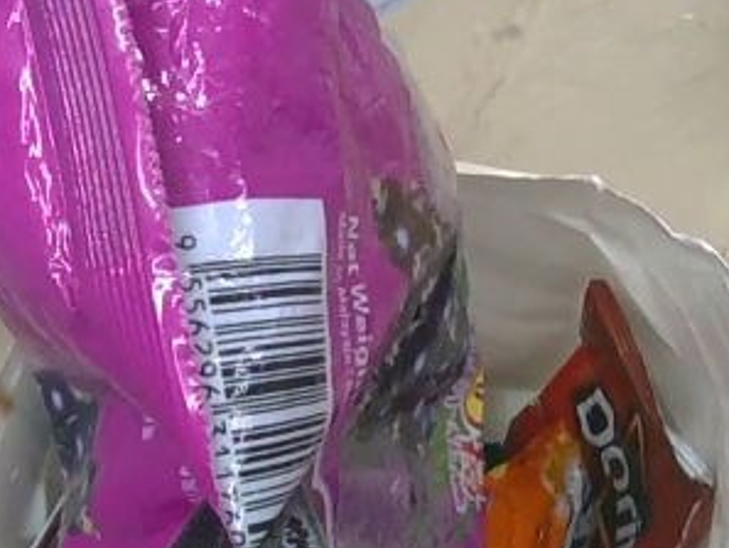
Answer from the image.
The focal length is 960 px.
| point (359, 30) minus point (330, 97) depth | 21 mm. |
| point (114, 495) to point (342, 355) dist | 45 mm. |
| camera range to point (393, 94) | 156 mm. |
| depth reading for point (114, 495) | 141 mm. |
| distance camera to point (106, 527) | 143 mm. |
| point (342, 355) z-depth | 125 mm. |
| camera range to point (168, 369) | 110 mm. |
